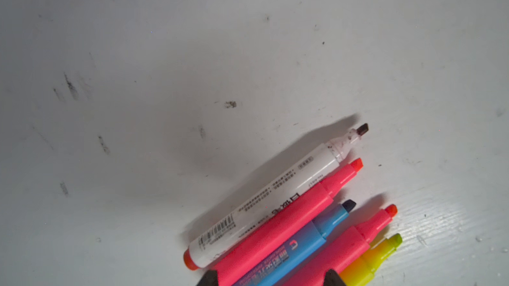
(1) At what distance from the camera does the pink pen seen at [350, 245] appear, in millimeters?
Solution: Depth: 128mm.
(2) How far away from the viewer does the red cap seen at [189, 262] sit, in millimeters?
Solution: 132mm or so.
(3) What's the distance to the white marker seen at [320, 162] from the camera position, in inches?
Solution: Roughly 4.8in from the viewpoint.
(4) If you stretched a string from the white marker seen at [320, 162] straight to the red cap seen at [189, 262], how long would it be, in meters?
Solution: Best guess: 0.096m.
